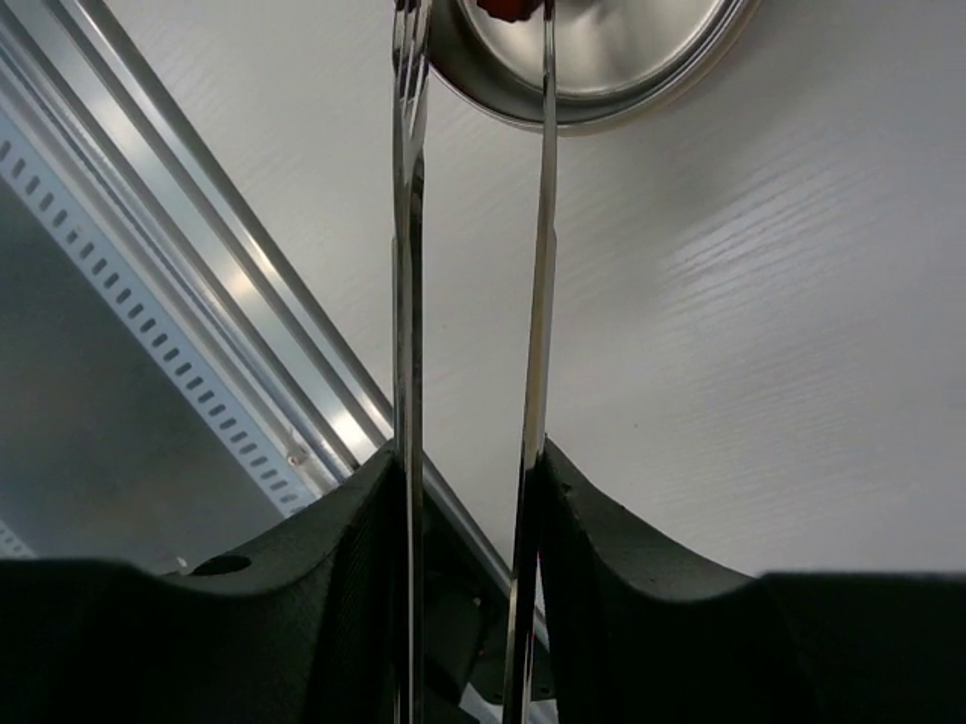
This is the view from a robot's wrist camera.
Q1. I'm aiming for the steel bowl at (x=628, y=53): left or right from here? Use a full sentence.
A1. In the photo, the steel bowl is found to the right of the gripper.

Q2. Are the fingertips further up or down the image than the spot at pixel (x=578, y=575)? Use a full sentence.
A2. The fingertips are further up in the image.

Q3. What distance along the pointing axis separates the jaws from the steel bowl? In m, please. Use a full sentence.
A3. In the gripper's forward direction, the gap from the tips to the steel bowl measures 0.141 metres.

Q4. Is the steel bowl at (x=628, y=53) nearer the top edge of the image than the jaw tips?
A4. Yes.

